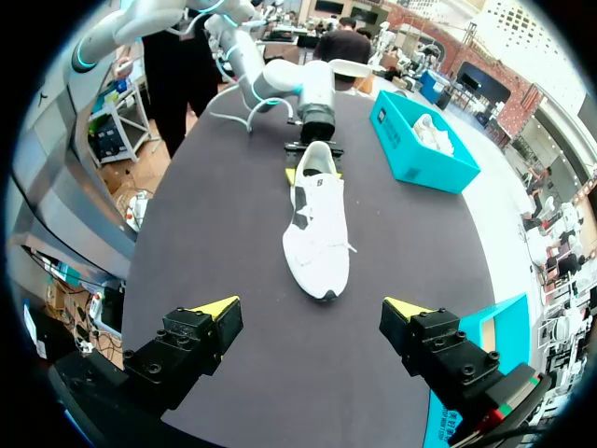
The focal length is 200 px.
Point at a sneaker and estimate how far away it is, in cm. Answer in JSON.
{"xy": [315, 245], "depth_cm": 30.7}
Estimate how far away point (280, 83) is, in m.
0.378
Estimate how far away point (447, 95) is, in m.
3.201
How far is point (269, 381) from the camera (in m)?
0.248
